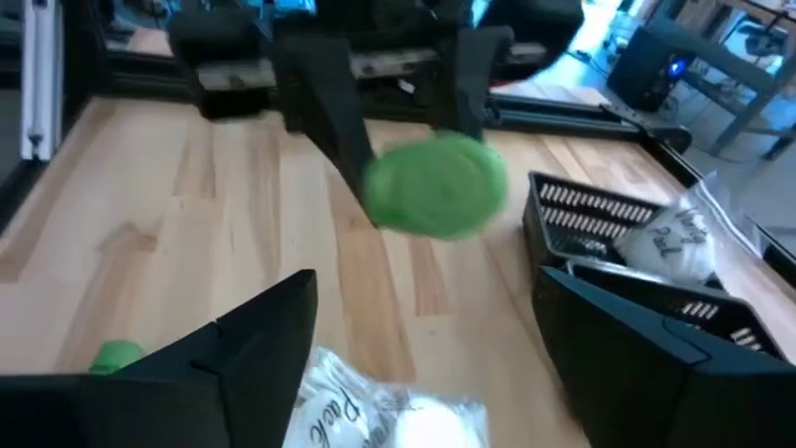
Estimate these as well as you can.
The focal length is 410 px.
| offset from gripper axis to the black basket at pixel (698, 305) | 227 millimeters to the right, 118 millimeters down |
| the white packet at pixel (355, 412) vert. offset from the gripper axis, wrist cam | 116 millimeters down |
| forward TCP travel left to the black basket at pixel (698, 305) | 177 millimeters |
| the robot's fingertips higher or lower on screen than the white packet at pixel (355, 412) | higher |
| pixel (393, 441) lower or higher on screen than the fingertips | lower |
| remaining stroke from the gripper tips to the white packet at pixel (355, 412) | 70 millimeters |
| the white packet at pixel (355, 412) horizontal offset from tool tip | 33 millimeters to the left |
